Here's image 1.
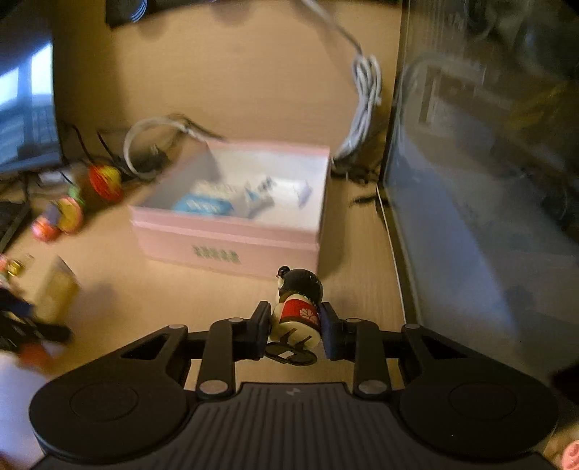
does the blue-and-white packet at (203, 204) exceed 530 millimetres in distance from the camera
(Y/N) N
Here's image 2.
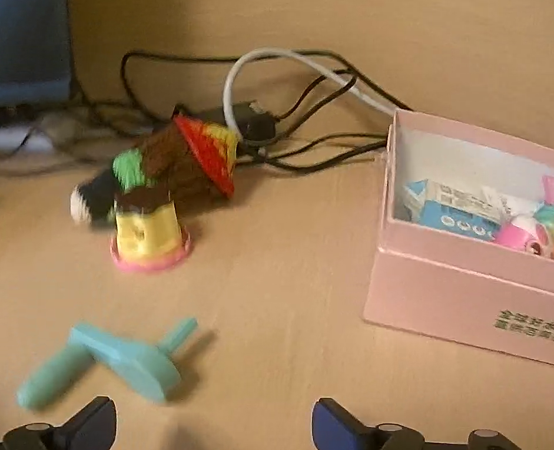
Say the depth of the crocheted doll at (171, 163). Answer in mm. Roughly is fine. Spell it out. three hundred twelve millimetres
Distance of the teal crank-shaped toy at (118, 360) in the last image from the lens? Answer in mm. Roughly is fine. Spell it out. one hundred ninety-eight millimetres
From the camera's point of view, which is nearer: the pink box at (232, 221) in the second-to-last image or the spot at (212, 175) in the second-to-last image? the pink box at (232, 221) in the second-to-last image
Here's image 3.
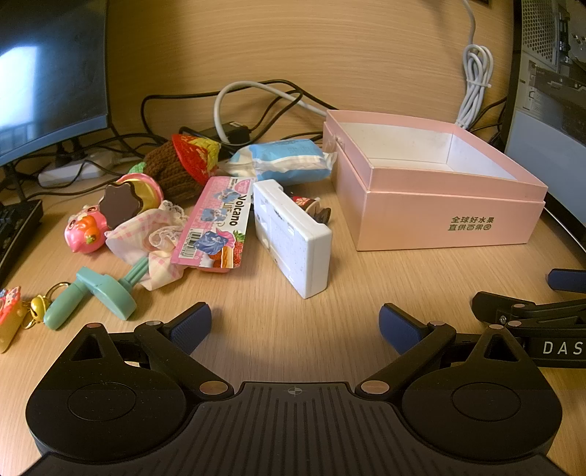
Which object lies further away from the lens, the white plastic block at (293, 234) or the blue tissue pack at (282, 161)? the blue tissue pack
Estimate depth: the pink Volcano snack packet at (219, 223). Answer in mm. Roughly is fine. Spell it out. two hundred four millimetres
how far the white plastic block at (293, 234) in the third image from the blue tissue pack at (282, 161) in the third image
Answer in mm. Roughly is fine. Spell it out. ninety-one millimetres
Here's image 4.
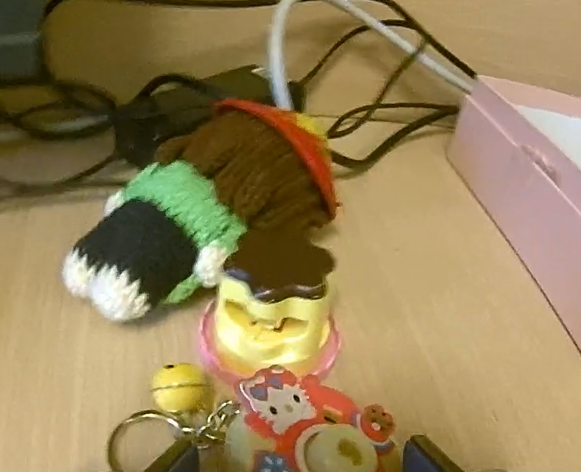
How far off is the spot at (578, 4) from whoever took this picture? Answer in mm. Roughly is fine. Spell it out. three hundred seventy-one millimetres
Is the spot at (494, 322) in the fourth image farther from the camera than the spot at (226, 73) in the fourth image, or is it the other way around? the spot at (226, 73) in the fourth image
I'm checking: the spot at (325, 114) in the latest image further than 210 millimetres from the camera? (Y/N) Y
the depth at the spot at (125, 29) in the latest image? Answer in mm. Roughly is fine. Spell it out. three hundred thirty millimetres
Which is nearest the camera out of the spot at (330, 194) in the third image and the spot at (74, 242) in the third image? the spot at (74, 242) in the third image
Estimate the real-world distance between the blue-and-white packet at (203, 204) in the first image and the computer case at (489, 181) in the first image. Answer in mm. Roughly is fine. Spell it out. two hundred sixty-seven millimetres
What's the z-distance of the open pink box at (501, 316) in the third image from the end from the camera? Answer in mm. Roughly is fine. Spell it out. two hundred twenty millimetres
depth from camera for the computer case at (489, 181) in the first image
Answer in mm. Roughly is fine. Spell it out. one hundred eighteen millimetres
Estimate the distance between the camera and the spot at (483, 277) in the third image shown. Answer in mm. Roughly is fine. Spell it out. one hundred eighty-four millimetres
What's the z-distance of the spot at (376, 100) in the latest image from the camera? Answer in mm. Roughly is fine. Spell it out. three hundred eighty-seven millimetres
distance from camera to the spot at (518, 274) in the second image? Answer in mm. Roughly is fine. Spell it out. two hundred eight millimetres
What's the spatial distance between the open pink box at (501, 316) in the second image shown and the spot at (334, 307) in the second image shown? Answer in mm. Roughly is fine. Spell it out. ninety-nine millimetres
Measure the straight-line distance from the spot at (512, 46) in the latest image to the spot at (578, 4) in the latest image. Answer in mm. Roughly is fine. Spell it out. seventy-four millimetres
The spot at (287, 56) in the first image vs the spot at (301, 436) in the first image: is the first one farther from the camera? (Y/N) Y
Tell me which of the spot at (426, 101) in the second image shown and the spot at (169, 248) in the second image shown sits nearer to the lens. the spot at (169, 248) in the second image shown
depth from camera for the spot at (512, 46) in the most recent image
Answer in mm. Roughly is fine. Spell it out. three hundred eighty-eight millimetres
